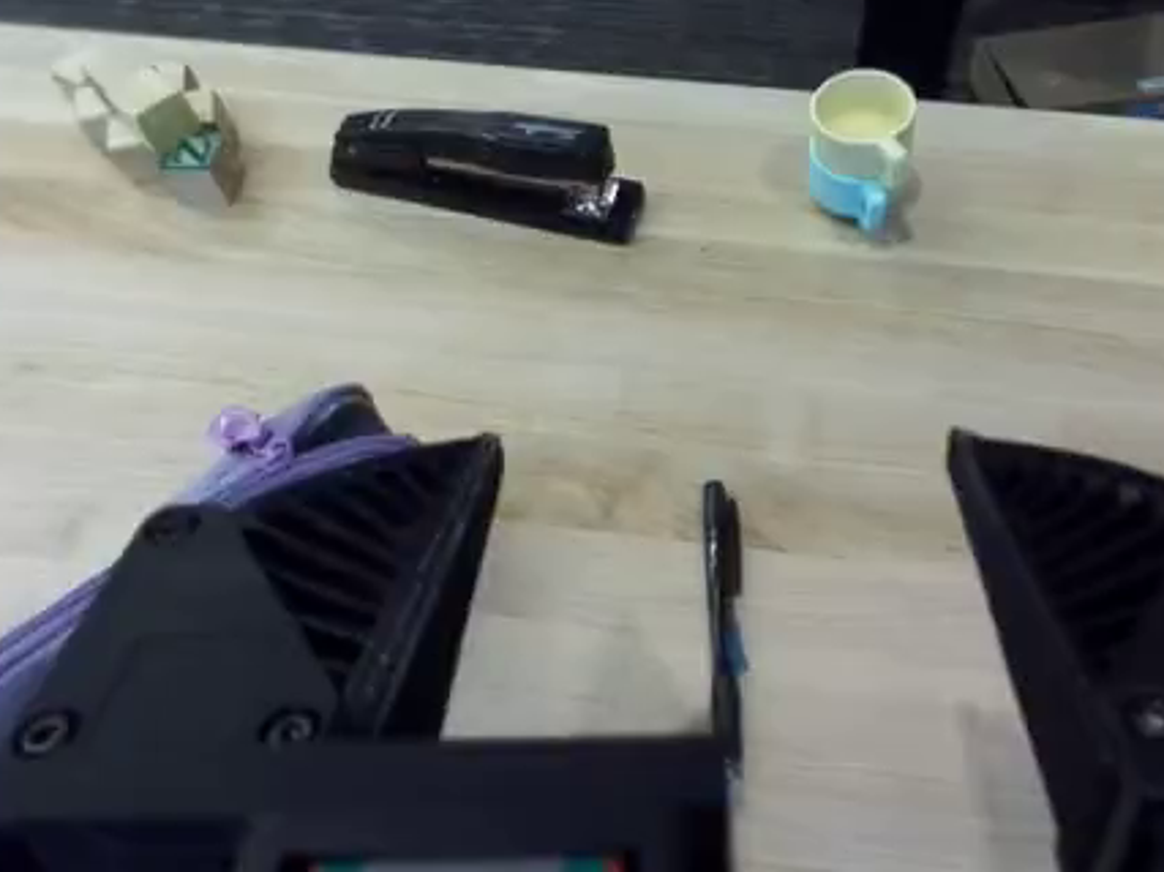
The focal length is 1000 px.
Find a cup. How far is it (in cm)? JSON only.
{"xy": [860, 104], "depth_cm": 54.0}
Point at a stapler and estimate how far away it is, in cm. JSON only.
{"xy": [516, 167], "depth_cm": 54.2}
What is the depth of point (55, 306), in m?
0.543
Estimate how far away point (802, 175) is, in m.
0.595
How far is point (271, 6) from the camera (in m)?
2.089
